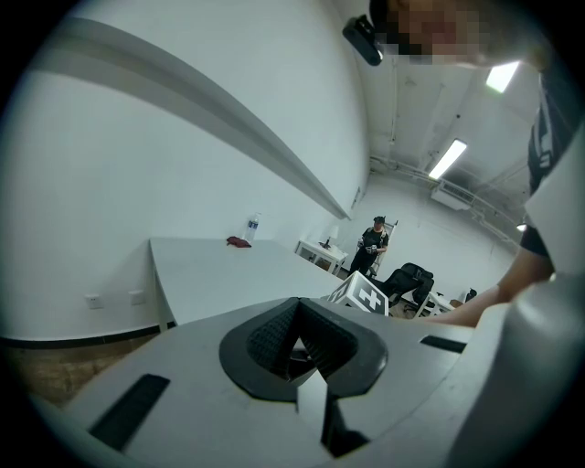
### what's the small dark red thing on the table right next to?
a clear plastic bottle

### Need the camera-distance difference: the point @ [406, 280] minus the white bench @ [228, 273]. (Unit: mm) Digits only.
652

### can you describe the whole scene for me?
it's a wide fisheye view of a plain white room with pale tables and bright ceiling lights, with a gripper up close in the foreground. someone is leaning in on the right with an arm stretched out, and another person in dark clothes stands further back. a clear bottle and a small reddish item sit on the table by the wall.

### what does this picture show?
a fisheye view from a gripper in a white room with tables, one person close by on the right and another standing in the background.

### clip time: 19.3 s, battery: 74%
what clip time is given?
the clip time is 19.3 s.

